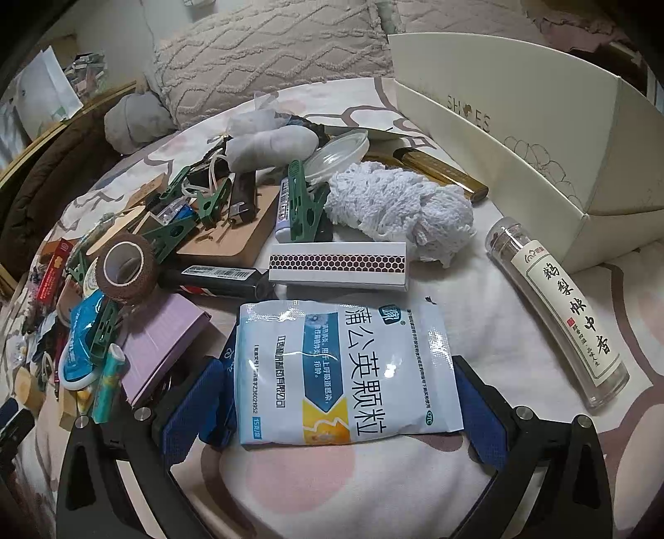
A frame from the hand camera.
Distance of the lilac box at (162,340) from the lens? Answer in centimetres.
10.5
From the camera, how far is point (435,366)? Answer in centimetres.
8.9
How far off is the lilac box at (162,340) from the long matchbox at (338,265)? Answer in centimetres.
9.5
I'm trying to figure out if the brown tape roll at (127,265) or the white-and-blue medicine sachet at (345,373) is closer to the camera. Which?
white-and-blue medicine sachet
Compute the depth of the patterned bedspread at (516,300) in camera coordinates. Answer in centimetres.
10.1
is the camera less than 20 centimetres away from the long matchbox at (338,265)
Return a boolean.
True
